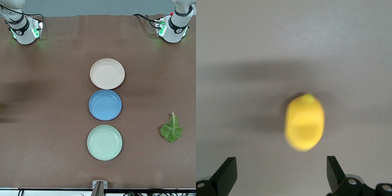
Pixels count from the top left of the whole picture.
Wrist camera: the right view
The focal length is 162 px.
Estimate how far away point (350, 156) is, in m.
0.30
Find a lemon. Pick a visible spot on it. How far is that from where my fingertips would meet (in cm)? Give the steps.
Where the fingertips would meet: pixel (281, 159), depth ≈ 16.4 cm
Lemon: pixel (304, 122), depth ≈ 23.3 cm
Ahead = object depth − fingertip depth = 23.3 − 16.4 = 6.9 cm
Right of the fingertips ≈ 2.8 cm
Down from the fingertips ≈ -2.9 cm
Total distance = √(ahead² + right² + down²) = √(6.9² + 2.8² + (-2.9)²) = 8.0 cm
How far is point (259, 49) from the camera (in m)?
0.25
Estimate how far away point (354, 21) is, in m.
0.23
